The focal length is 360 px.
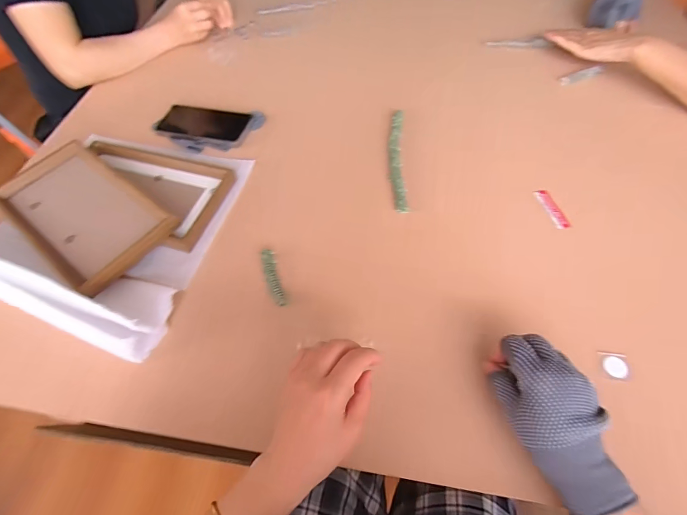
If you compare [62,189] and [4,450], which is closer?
[62,189]

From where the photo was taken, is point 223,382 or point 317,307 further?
point 317,307

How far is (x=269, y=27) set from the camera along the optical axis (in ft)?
2.66

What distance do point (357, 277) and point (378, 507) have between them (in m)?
0.34

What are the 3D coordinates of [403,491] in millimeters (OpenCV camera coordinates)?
(93, 365, 557)

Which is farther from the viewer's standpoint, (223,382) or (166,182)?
(166,182)

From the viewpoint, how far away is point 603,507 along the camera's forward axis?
276mm

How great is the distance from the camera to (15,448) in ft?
3.34

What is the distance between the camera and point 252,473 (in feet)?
1.02

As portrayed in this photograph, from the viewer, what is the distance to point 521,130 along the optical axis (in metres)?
0.62

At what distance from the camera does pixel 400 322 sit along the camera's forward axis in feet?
1.41

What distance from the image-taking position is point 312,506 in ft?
1.57

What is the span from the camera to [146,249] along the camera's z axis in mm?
471

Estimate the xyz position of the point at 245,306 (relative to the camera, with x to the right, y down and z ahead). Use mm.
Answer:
(-118, 59, 432)

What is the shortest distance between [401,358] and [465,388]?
2.90 inches

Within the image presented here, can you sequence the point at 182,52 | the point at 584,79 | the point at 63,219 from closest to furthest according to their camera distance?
1. the point at 63,219
2. the point at 584,79
3. the point at 182,52

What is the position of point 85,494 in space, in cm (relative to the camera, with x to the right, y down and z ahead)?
(-67.9, 62.3, 93.9)

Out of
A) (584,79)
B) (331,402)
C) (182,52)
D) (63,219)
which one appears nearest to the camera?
(331,402)

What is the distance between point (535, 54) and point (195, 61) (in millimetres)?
684

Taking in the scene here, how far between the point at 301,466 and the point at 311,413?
48 millimetres

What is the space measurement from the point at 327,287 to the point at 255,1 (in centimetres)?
78.6

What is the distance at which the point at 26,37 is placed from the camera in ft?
2.12

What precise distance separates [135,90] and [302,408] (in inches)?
28.10
